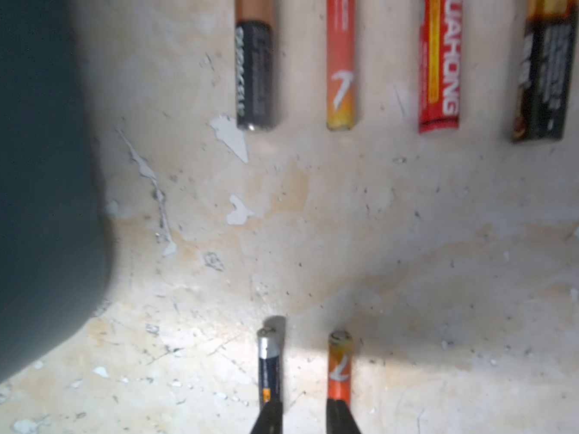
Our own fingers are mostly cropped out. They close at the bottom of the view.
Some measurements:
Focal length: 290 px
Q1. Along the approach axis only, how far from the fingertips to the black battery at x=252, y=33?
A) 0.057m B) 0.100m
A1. A

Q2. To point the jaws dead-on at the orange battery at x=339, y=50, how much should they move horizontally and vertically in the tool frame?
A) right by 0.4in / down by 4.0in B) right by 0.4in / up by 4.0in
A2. B

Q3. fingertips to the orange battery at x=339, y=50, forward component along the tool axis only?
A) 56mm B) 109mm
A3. A

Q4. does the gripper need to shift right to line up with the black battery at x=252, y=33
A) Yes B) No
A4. B

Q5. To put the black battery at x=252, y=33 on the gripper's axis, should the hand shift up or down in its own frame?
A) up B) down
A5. A

